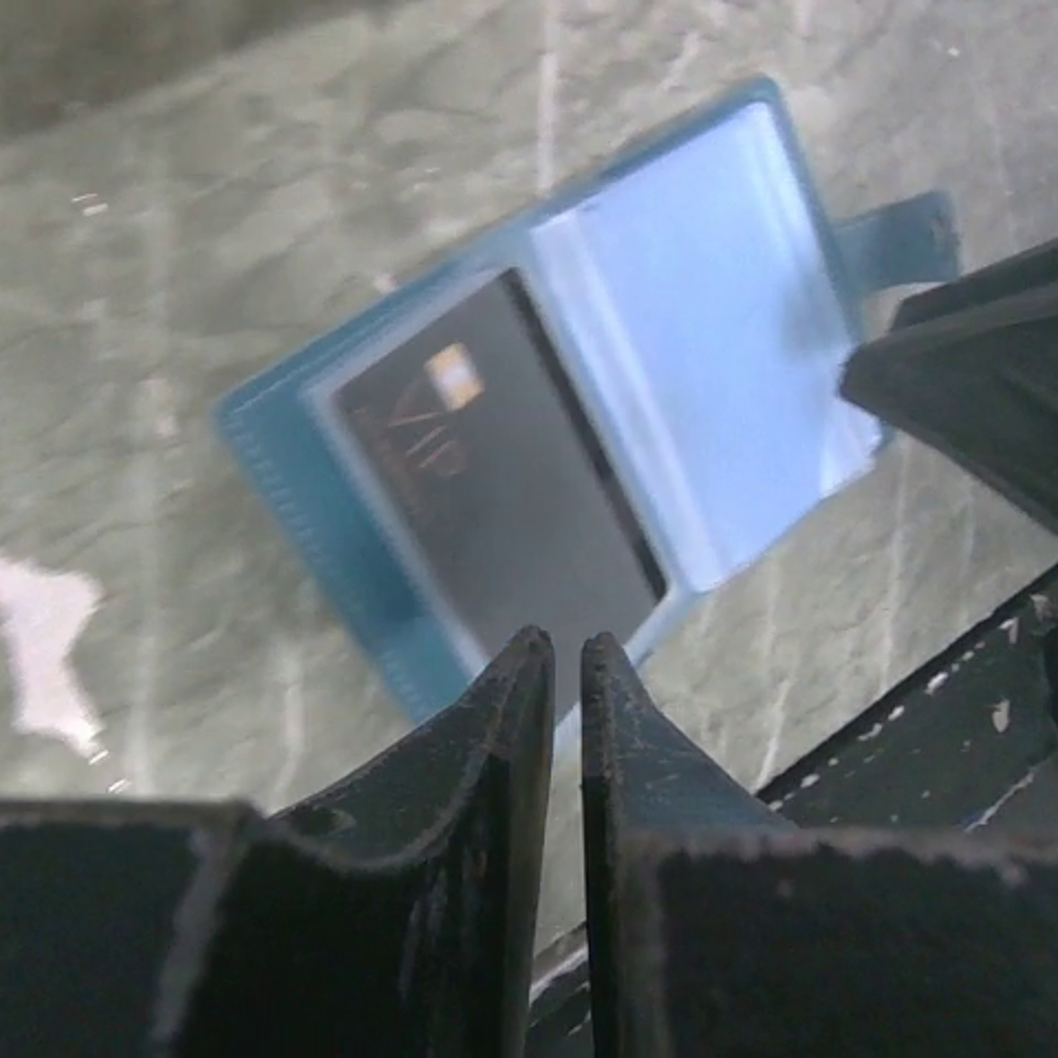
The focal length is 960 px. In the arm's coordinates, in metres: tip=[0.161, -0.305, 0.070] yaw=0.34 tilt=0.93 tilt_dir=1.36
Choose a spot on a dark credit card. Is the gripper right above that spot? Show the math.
Dark credit card: pixel (501, 474)
Where the gripper would land: (432, 594)
Gap right in the picture ≈ 0.017 m
Gap up in the picture ≈ 0.023 m
Picture right, in the arm's axes = (cos(yaw), sin(yaw)) = (cos(0.34), sin(0.34)) = (0.943, 0.333)
Picture up, in the arm's axes = (-sin(yaw), cos(yaw)) = (-0.333, 0.943)
Move = gap right · picture right + gap up · picture up = 0.017 · (0.943, 0.333) + 0.023 · (-0.333, 0.943) = (0.008, 0.027) m
Goal = tip + move = (0.161, -0.305) + (0.008, 0.027) = (0.169, -0.278) m
Distance to move = √(0.008² + 0.027²) = 0.028 m
Lined up (within 0.02 m)? 0.028 ≥ 0.02, so no
